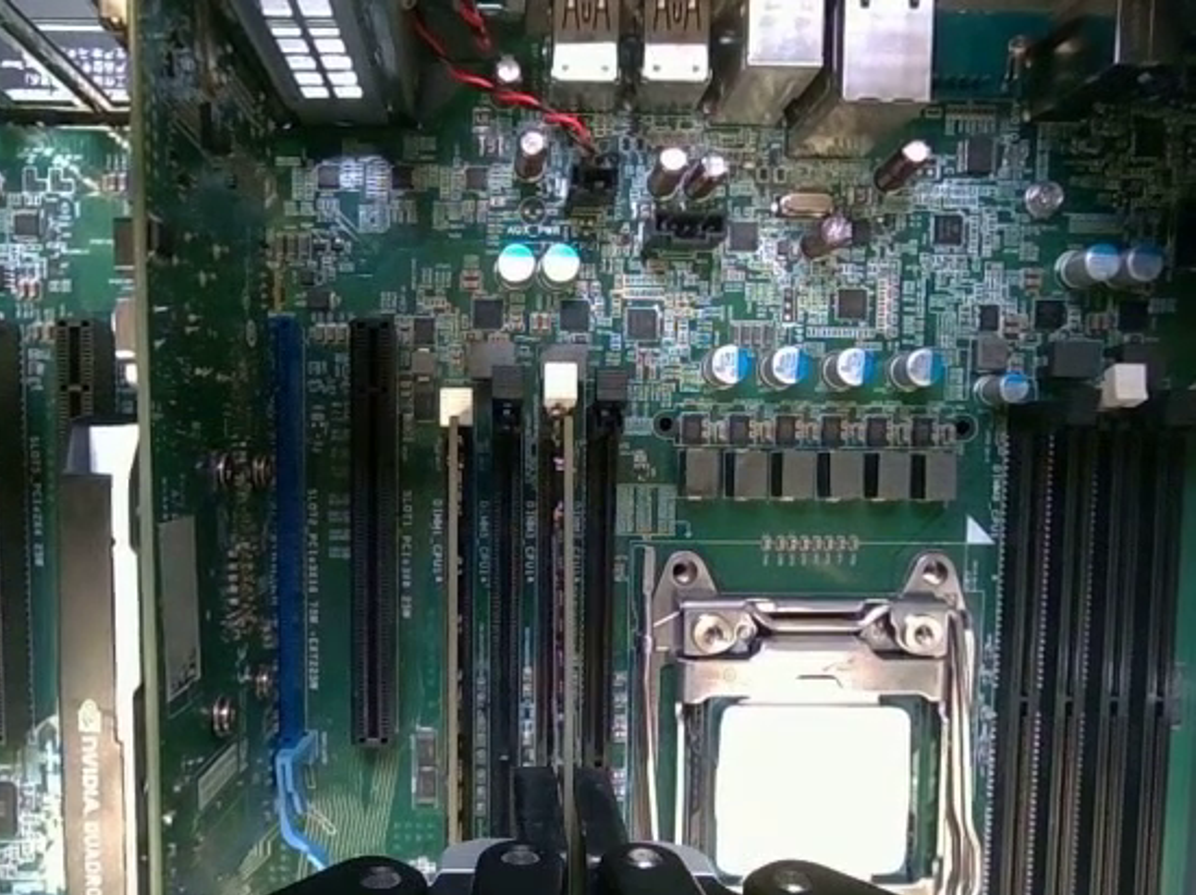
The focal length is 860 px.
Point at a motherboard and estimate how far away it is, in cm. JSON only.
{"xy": [850, 284], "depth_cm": 18.6}
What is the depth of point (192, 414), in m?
0.130
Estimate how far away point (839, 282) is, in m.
0.186
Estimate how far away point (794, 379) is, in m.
0.180
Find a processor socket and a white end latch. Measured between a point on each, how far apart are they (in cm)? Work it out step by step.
Processor socket: at (809, 721), depth ≈ 18.6 cm
White end latch: at (558, 386), depth ≈ 16.7 cm
Gap in the image plane ≈ 8.9 cm
Depth gap = 18.6 - 16.7 = 1.9 cm
Straight-line distance = √(gap in the image plane² + depth gap²) = √(8.9² + 1.9²) = 9.1 cm
